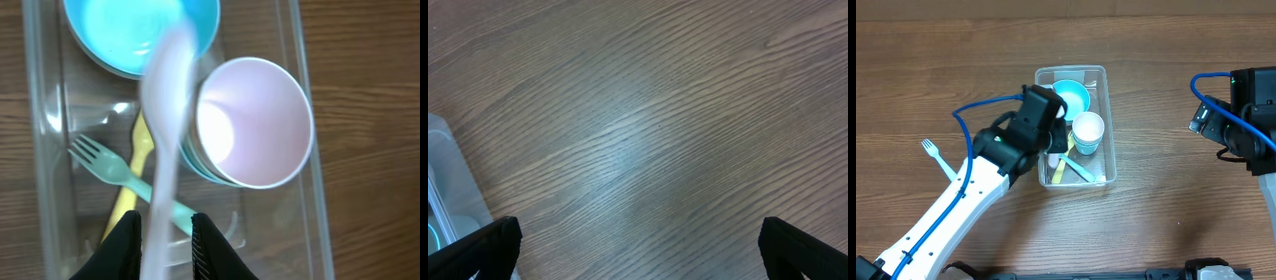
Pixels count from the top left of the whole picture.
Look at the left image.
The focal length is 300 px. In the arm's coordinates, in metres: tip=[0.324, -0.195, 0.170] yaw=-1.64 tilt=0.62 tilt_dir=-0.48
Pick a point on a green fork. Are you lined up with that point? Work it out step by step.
Green fork: at (99, 163)
Where the gripper would land, going straight down: (113, 177)
Offset right in the picture ≈ -0.012 m
Offset up in the picture ≈ 0.012 m
Picture right, in the arm's axes = (cos(yaw), sin(yaw)) = (cos(-1.64), sin(-1.64)) = (-0.069, -0.998)
Picture up, in the arm's axes = (-sin(yaw), cos(yaw)) = (0.998, -0.069)
Move = offset right × picture right + offset up × picture up = -0.012 × (-0.069, -0.998) + 0.012 × (0.998, -0.069) = (0.013, 0.011) m
Target = tip + move = (0.324, -0.195) + (0.013, 0.011) = (0.337, -0.184) m
Length of the move = √(0.013² + 0.011²) = 0.017 m
Lined up (within 0.02 m)? 0.017 < 0.02, so yes
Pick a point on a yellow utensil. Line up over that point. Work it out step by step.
Yellow utensil: at (139, 140)
Where the gripper would land, going straight down: (113, 177)
Offset right in the picture ≈ 0.022 m
Offset up in the picture ≈ 0.033 m
Picture right, in the arm's axes = (cos(yaw), sin(yaw)) = (cos(-1.64), sin(-1.64)) = (-0.069, -0.998)
Picture up, in the arm's axes = (-sin(yaw), cos(yaw)) = (0.998, -0.069)
Move = offset right × picture right + offset up × picture up = 0.022 × (-0.069, -0.998) + 0.033 × (0.998, -0.069) = (0.031, -0.024) m
Target = tip + move = (0.324, -0.195) + (0.031, -0.024) = (0.355, -0.219) m
Length of the move = √(0.031² + (-0.024)²) = 0.039 m
Lined up already (within 0.02 m)? 0.039 ≥ 0.02, so no
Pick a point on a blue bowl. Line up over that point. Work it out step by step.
Blue bowl: at (122, 18)
Where the gripper would land, going straight down: (113, 177)
Offset right in the picture ≈ 0.002 m
Offset up in the picture ≈ 0.138 m
Picture right, in the arm's axes = (cos(yaw), sin(yaw)) = (cos(-1.64), sin(-1.64)) = (-0.069, -0.998)
Picture up, in the arm's axes = (-sin(yaw), cos(yaw)) = (0.998, -0.069)
Move = offset right × picture right + offset up × picture up = 0.002 × (-0.069, -0.998) + 0.138 × (0.998, -0.069) = (0.138, -0.012) m
Target = tip + move = (0.324, -0.195) + (0.138, -0.012) = (0.462, -0.207) m
Length of the move = √(0.138² + (-0.012)²) = 0.139 m
Lined up already (within 0.02 m)? 0.139 ≥ 0.02, so no
